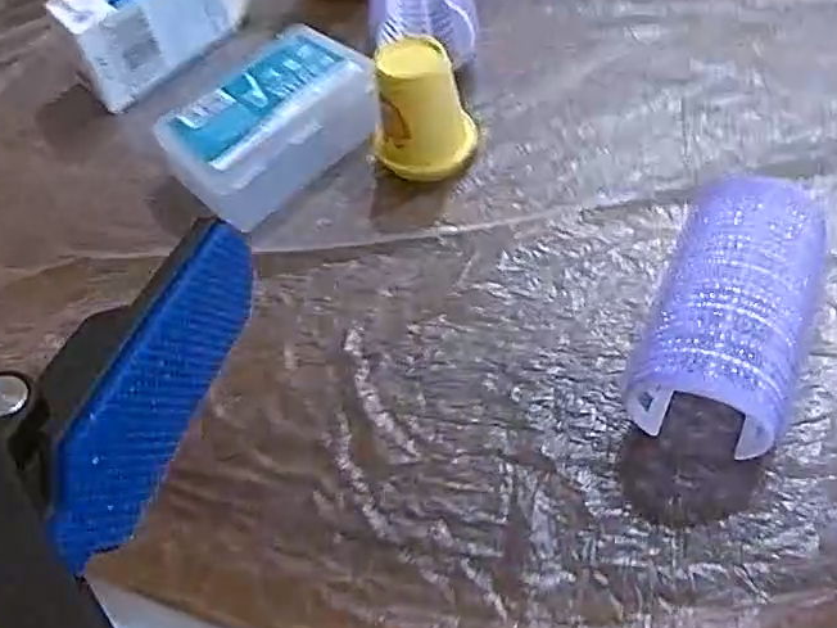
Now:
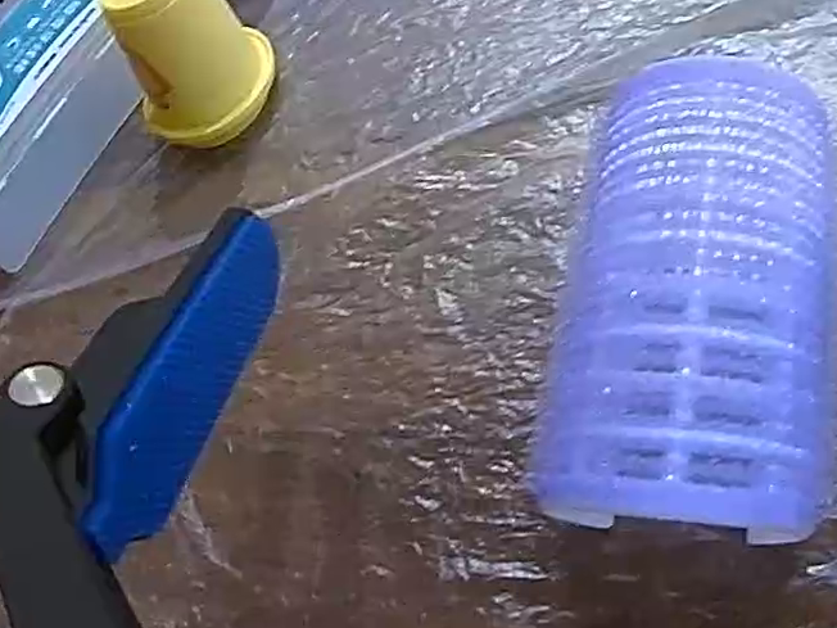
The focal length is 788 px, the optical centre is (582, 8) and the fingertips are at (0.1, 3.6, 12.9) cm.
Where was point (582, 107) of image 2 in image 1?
[680, 204]
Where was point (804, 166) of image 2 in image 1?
[810, 253]
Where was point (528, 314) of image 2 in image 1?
[626, 314]
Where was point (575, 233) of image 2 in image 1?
[663, 272]
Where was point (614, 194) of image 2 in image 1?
[694, 242]
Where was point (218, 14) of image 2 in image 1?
[452, 96]
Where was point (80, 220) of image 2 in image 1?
[307, 208]
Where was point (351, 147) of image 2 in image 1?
[523, 199]
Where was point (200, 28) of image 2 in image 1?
[442, 102]
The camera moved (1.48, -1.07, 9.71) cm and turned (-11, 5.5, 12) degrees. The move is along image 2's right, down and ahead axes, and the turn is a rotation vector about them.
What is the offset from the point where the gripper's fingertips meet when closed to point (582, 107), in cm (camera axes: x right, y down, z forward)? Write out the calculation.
In image 1: (680, 204)
Lens distortion: too large to triangulate
Depth ≈ 16.2 cm
Right of the camera = (x - centre x) · depth / focal length = (582 - 582) · 16.2 / 788 = 0.0 cm
Down from the camera = (y - centre y) · depth / focal length = (107 - 8) · 16.2 / 788 = 2.0 cm
Offset = (right, down, depth) - fingertips = (0.0, 2.0, 16.2) - (0.1, 3.6, 12.9) = (-0.1, -1.6, 3.3) cm
Between the fingers? no
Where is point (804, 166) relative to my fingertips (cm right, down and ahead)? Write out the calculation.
In image 1: (810, 253)
Lens distortion: too large to triangulate
Depth ≈ 11.0 cm
Right of the camera = (x - centre x) · depth / focal length = (804 - 582) · 11.0 / 788 = 3.1 cm
Down from the camera = (y - centre y) · depth / focal length = (166 - 8) · 11.0 / 788 = 2.2 cm
Offset = (right, down, depth) - fingertips = (3.1, 2.2, 11.0) - (0.1, 3.6, 12.9) = (3.0, -1.4, -1.9) cm
Between the fingers? no
